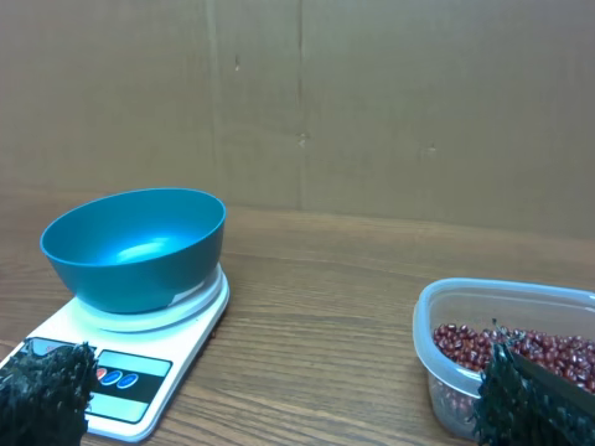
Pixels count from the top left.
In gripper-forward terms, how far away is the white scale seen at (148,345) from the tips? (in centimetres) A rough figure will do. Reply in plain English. The fingertips would draw level with the white scale seen at (148,345) after a forward move of 19 centimetres.
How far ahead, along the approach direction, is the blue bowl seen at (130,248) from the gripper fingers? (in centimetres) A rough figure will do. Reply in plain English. Moving straight along its axis, the tool tip reaches the level of the blue bowl seen at (130,248) after 32 centimetres.
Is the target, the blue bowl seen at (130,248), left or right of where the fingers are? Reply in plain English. The blue bowl seen at (130,248) is positioned to the gripper's left.
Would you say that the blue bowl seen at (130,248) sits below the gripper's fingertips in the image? No.
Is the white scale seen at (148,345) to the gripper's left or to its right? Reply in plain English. In this image, the white scale seen at (148,345) sits on the gripper's left.
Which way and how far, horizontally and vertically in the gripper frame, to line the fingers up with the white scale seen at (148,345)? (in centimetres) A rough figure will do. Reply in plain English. Aligning the claw with the white scale seen at (148,345) in the tool frame takes 12 centimetres left and 17 centimetres down.
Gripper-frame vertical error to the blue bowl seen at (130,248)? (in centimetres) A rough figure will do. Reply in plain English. The up/down offset of the blue bowl seen at (130,248) from the tool axis, in the end effector's frame, is 14 centimetres down.
